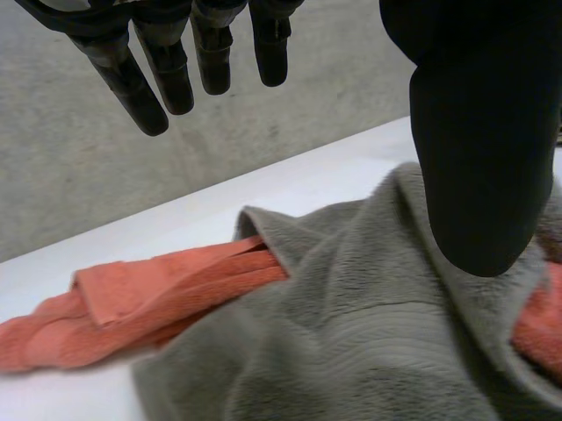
From the camera, how far is the spot at pixel (24, 75)? 544mm
What is the distance between the camera and the spot at pixel (51, 124)? 579mm
Could you check which is nearer to the camera, the spot at pixel (96, 79) or the spot at pixel (381, 29)? the spot at pixel (96, 79)
what is distance of the spot at pixel (231, 100) to the camera 722mm
From the camera's viewpoint, is the spot at pixel (2, 310) closer in than the spot at pixel (72, 76)? yes
